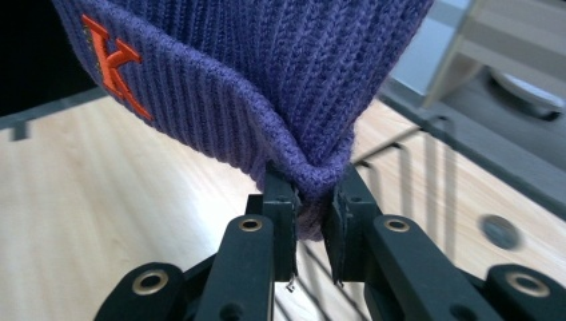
Camera distance of the spot at x=318, y=147 in mm?
87 millimetres.
At what distance from the camera does the spot at x=490, y=155 appear in mm?
1274 millimetres.
What's the range from the camera to the spot at x=541, y=123 in mm?
1431 millimetres.
what is distance of the spot at x=342, y=270 to the camera
Report lengths in mm.
79 millimetres.
Find the depth of the spot at x=199, y=194. Report lengths in mm.
380 millimetres.
Could you estimate how far the spot at x=353, y=308 is from the camera in mm?
295 millimetres.
